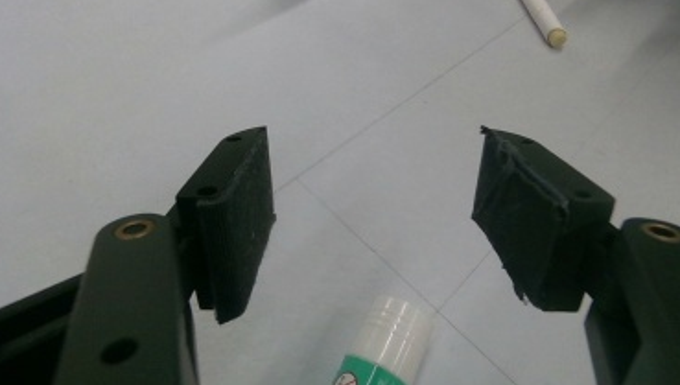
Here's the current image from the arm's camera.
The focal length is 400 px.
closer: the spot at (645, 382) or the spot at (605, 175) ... the spot at (645, 382)
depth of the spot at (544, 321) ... 171 millimeters
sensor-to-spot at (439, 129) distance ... 227 millimeters
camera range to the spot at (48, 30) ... 250 millimeters
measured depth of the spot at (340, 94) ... 238 millimeters
